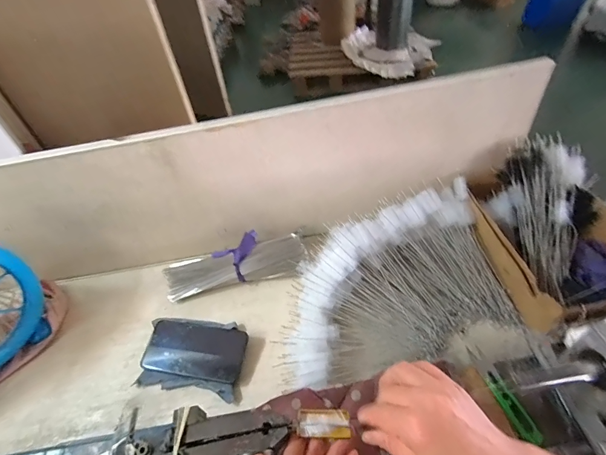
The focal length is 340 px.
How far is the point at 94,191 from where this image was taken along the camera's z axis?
1.822 ft

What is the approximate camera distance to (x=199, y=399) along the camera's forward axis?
49.6 centimetres

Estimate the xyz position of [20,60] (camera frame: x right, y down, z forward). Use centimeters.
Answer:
(-102.0, -60.3, 121.9)

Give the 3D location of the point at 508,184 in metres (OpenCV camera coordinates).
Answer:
(0.366, -0.076, 0.603)

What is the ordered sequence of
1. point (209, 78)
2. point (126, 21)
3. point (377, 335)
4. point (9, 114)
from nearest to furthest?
point (377, 335) < point (126, 21) < point (9, 114) < point (209, 78)

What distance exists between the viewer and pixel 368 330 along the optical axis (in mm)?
514

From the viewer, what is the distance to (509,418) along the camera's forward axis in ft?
1.307

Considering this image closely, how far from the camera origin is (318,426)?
31.8 cm

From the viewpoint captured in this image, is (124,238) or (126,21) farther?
(126,21)

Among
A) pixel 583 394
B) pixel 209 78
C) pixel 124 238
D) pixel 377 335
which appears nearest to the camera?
pixel 583 394

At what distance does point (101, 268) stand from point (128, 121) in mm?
865

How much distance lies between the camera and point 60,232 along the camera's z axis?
0.605m

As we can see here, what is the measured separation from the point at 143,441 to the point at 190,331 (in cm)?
22.3

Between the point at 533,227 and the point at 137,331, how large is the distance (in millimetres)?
686

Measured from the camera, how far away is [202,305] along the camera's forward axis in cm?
60.1

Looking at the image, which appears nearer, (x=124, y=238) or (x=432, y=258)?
(x=432, y=258)

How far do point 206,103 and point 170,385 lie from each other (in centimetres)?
230.8

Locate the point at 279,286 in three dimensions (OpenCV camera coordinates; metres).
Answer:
(-0.043, 0.106, 0.606)

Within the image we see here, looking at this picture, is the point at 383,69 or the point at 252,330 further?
the point at 383,69

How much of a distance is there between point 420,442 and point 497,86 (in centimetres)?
49.6

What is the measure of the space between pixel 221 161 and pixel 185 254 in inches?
9.08

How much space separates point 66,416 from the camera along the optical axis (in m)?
0.510

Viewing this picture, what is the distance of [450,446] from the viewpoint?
0.834 feet
